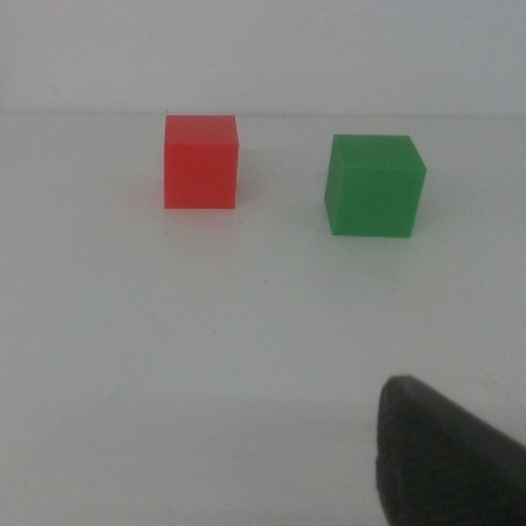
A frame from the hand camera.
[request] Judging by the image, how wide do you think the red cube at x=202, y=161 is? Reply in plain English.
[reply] The true width of the red cube at x=202, y=161 is 5.0 cm.
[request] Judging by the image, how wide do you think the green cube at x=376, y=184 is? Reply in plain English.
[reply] The true width of the green cube at x=376, y=184 is 6.1 cm.
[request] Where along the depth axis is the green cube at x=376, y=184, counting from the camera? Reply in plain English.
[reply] Looking through the camera, the green cube at x=376, y=184 is about 41.5 cm away.
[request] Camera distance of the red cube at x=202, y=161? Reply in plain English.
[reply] The depth of the red cube at x=202, y=161 is 45.3 cm.
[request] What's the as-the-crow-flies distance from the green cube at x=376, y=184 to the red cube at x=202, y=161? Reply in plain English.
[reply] From the green cube at x=376, y=184 to the red cube at x=202, y=161 it is 11.5 cm.
